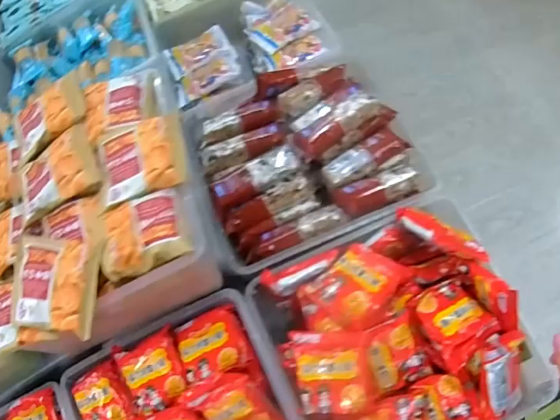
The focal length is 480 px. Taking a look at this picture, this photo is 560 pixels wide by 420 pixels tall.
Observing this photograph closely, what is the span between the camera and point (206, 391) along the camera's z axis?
550 mm

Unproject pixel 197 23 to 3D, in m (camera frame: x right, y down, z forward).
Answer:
(-0.183, -0.397, 0.950)

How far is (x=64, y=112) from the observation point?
0.552m

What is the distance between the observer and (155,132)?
1.719ft

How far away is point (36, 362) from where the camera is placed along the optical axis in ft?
2.014

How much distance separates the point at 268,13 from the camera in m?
0.911

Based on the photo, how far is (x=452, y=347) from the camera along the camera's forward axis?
0.502 metres

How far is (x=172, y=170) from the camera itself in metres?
0.507

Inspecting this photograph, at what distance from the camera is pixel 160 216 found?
1.608ft

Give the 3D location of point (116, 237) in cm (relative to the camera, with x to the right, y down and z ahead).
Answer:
(-16.9, 2.3, 47.3)

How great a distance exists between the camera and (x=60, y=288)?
1.489 ft

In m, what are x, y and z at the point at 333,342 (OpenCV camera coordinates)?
(0.059, 0.149, 0.519)
